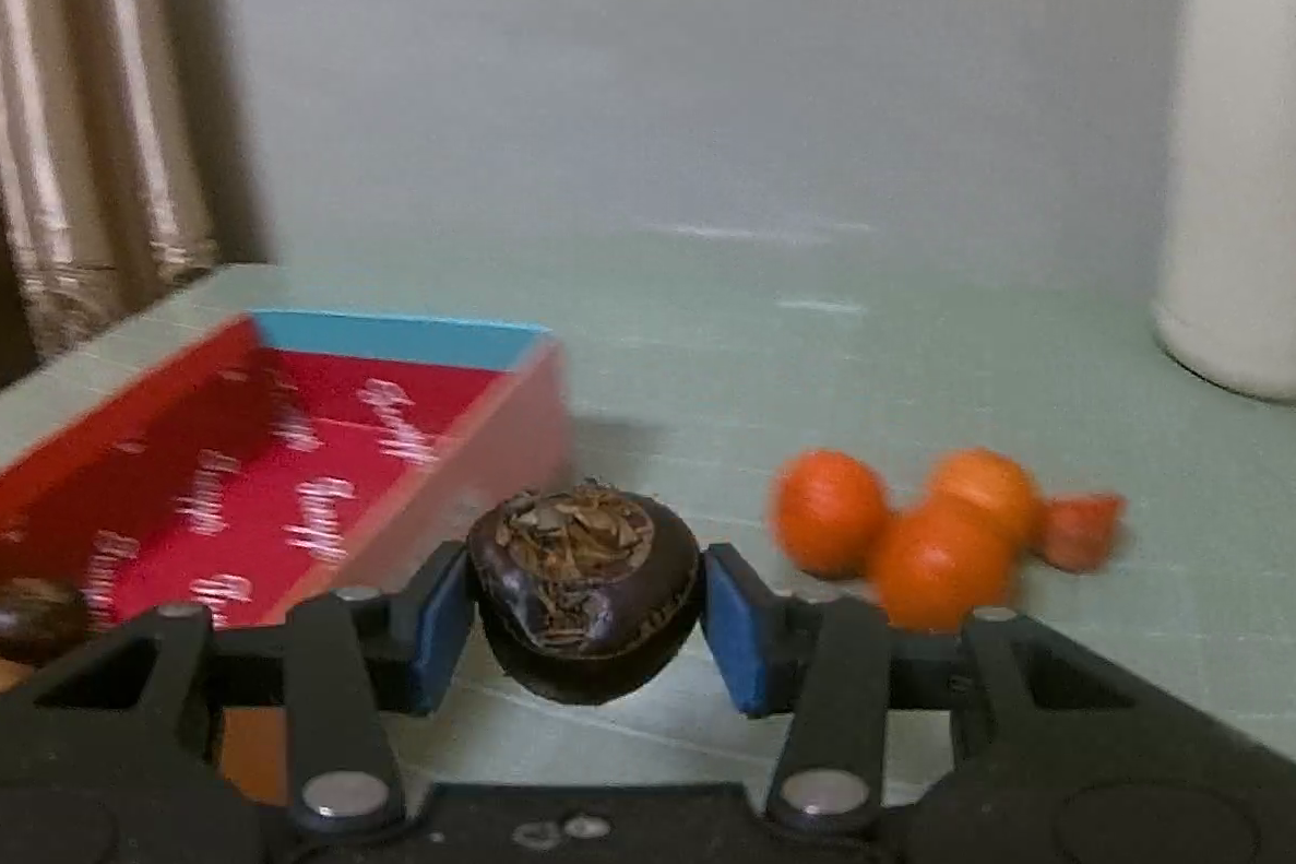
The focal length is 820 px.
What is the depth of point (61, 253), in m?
0.63
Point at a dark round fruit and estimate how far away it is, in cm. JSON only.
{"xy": [35, 619], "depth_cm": 21.9}
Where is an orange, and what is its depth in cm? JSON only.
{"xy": [829, 501], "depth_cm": 23.8}
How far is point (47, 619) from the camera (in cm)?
22.2
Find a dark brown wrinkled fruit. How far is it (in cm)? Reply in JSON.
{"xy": [586, 580], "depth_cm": 11.4}
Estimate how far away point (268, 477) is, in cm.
33.8
